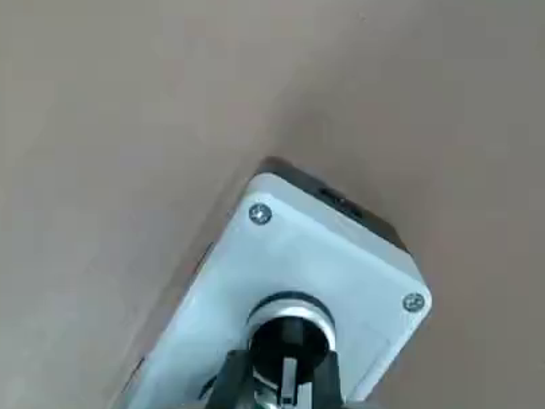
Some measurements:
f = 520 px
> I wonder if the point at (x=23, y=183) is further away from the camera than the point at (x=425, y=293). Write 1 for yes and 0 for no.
1
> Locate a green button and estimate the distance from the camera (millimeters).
Not in the image
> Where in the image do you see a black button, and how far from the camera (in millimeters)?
(x=283, y=324), 158 mm
